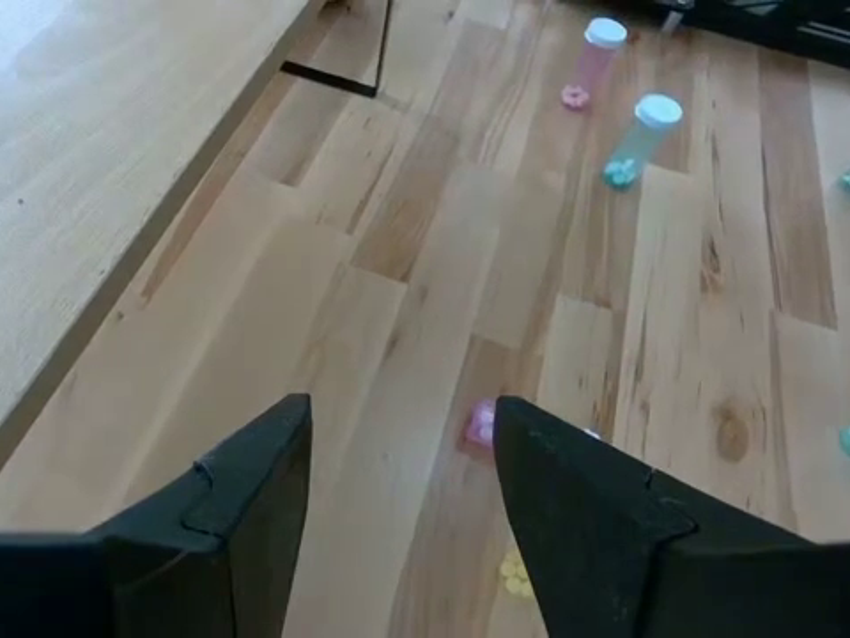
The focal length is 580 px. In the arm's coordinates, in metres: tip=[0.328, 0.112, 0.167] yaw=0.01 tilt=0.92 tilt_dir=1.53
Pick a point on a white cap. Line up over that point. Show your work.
White cap: pixel (659, 112)
Where the gripper would land: (354, 581)
Error right in the image ≈ 0.186 m
Error up in the image ≈ 0.264 m
Image right, in the arm's axes = (cos(yaw), sin(yaw)) = (cos(0.01), sin(0.01)) = (1.000, 0.010)
Image up, in the arm's axes = (-sin(yaw), cos(yaw)) = (-0.010, 1.000)
Move = error right * image right + error up * image up = 0.186 * (1.000, 0.010) + 0.264 * (-0.010, 1.000) = (0.183, 0.266) m
New position = tip + move = (0.328, 0.112) + (0.183, 0.266) = (0.511, 0.378) m
Length of the move = sqrt(0.183^2 + 0.266^2) = 0.323 m
Lined up before moving (within 0.02 m)? 0.323 >= 0.02, so no
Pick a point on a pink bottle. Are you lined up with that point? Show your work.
Pink bottle: pixel (602, 32)
Where the gripper would land: (354, 581)
Error right in the image ≈ 0.166 m
Error up in the image ≈ 0.345 m
Image right, in the arm's axes = (cos(yaw), sin(yaw)) = (cos(0.01), sin(0.01)) = (1.000, 0.010)
Image up, in the arm's axes = (-sin(yaw), cos(yaw)) = (-0.010, 1.000)
Move = error right * image right + error up * image up = 0.166 * (1.000, 0.010) + 0.345 * (-0.010, 1.000) = (0.163, 0.347) m
New position = tip + move = (0.328, 0.112) + (0.163, 0.347) = (0.491, 0.459) m
Length of the move = sqrt(0.163^2 + 0.347^2) = 0.383 m
Lined up (within 0.02 m)? 0.383 >= 0.02, so no
